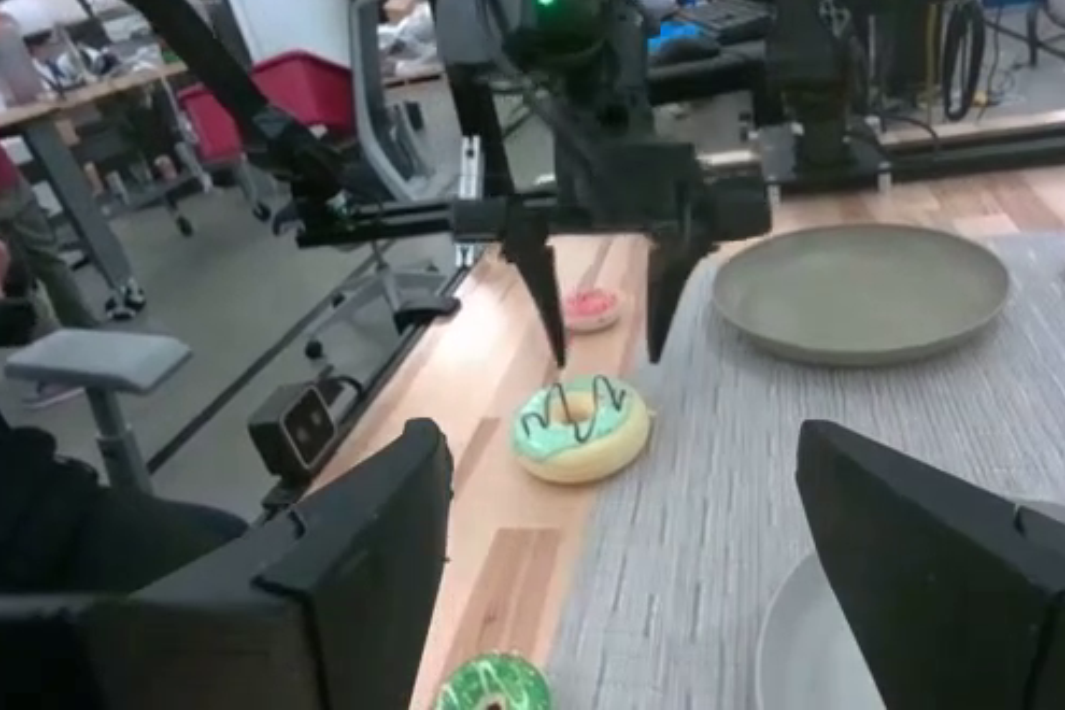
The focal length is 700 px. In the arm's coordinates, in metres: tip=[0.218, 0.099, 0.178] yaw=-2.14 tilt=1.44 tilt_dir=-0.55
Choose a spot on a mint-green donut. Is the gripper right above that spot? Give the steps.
Mint-green donut: at (545, 437)
Spot straight below the gripper: below the image
Gap right in the image ≈ -0.047 m
Gap up in the image ≈ 0.236 m
Image right, in the arm's axes = (cos(yaw), sin(yaw)) = (cos(-2.14), sin(-2.14)) = (-0.539, -0.842)
Image up, in the arm's axes = (-sin(yaw), cos(yaw)) = (0.842, -0.539)
Move = gap right * image right + gap up * image up = -0.047 * (-0.539, -0.842) + 0.236 * (0.842, -0.539) = (0.224, -0.088) m
New position = tip + move = (0.218, 0.099) + (0.224, -0.088) = (0.442, 0.011) m
Length of the move = sqrt(0.224^2 + (-0.088)^2) = 0.241 m
Lined up (within 0.02 m)? 0.241 >= 0.02, so no
